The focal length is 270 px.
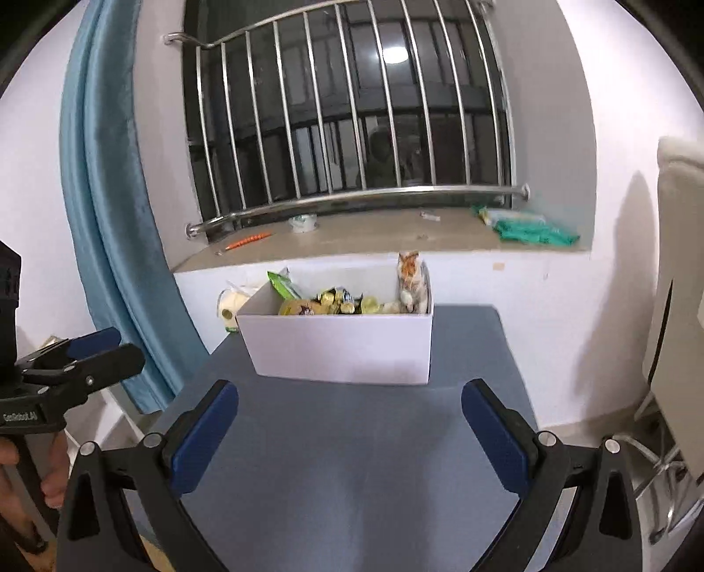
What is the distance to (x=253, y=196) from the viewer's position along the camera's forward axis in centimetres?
101.9

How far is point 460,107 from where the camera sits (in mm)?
678

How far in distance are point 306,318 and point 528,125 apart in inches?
37.64

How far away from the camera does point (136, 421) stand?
2.662 ft

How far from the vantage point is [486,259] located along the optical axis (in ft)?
1.706

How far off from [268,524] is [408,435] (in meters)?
0.199

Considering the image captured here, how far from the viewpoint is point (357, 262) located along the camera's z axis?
578mm

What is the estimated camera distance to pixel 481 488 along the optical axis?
217mm

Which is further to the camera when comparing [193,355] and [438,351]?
[193,355]

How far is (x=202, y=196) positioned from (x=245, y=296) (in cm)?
65.3

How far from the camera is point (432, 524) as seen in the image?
19.5 centimetres

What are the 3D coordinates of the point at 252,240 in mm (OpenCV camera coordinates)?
(-315, -216, 853)

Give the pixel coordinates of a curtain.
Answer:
(115, 220)

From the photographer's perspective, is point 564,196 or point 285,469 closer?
point 285,469

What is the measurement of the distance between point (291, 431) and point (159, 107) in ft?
3.459

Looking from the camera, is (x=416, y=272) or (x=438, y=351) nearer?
(x=416, y=272)

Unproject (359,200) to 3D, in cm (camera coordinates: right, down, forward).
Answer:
(5.3, -41.8, 103.8)

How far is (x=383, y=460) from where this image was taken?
10.87 inches
